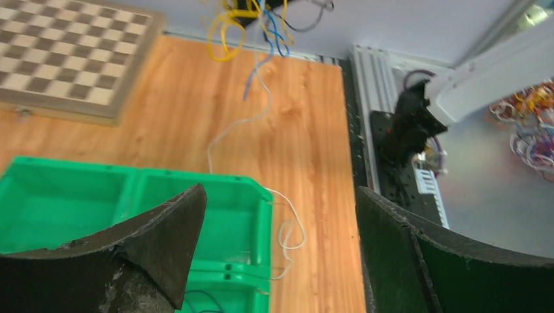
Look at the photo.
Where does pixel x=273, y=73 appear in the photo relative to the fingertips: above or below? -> Above
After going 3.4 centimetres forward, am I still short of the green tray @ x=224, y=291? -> No
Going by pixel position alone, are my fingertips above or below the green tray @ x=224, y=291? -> Above
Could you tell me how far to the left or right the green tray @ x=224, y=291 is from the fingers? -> Left: 7.5 centimetres
